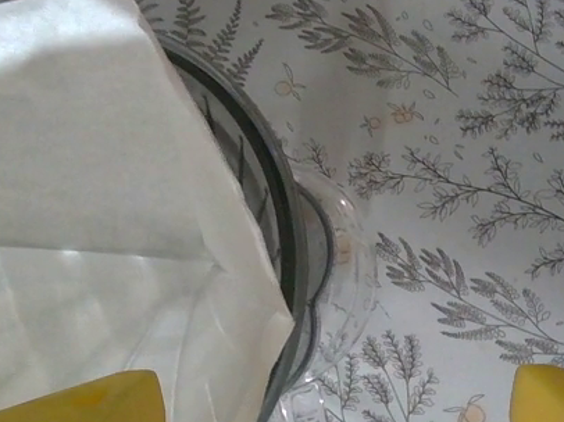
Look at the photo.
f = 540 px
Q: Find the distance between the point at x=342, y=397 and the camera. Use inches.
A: Roughly 10.3 inches
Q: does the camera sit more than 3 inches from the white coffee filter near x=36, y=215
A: Yes
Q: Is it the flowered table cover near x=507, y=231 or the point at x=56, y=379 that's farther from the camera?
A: The flowered table cover near x=507, y=231
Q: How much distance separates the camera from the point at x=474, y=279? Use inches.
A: Roughly 9.9 inches
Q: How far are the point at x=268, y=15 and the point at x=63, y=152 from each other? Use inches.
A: Roughly 7.7 inches
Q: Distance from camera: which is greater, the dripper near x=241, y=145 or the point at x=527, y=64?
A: The point at x=527, y=64
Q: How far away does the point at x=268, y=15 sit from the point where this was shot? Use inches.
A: Roughly 11.5 inches
